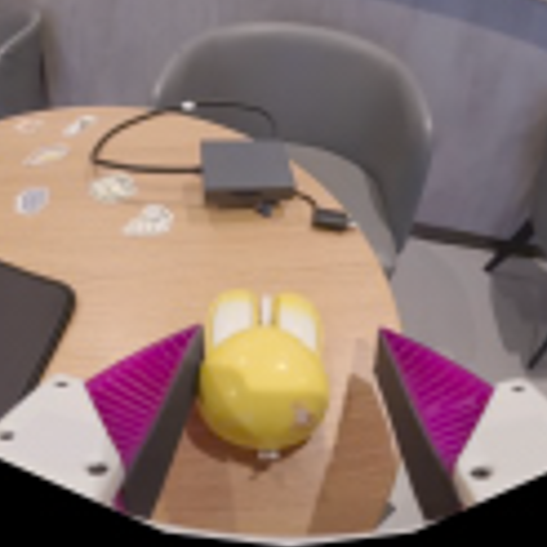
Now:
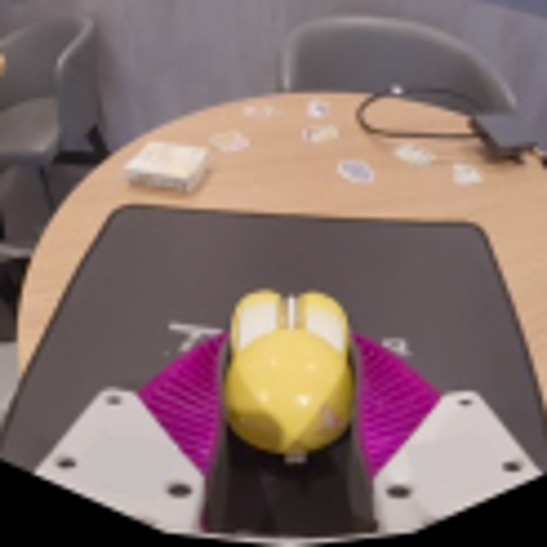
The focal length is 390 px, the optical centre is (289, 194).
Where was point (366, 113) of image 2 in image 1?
[119, 133]
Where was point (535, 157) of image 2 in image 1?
[311, 209]
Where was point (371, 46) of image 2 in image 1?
[288, 56]
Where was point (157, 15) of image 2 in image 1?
[100, 13]
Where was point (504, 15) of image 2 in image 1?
[461, 31]
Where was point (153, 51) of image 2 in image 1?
[94, 49]
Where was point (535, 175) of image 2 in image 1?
[280, 233]
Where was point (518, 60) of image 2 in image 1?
[475, 83]
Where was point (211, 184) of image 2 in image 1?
out of view
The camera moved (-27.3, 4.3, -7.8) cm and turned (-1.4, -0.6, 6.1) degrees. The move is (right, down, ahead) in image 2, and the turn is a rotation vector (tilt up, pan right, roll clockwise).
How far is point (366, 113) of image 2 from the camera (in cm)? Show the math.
Match in image 1: (119, 133)
Lens distortion: too large to triangulate
Estimated depth ≈ 46.6 cm
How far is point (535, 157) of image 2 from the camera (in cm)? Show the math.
Match in image 1: (311, 209)
Lens distortion: too large to triangulate
Estimated depth ≈ 40.0 cm
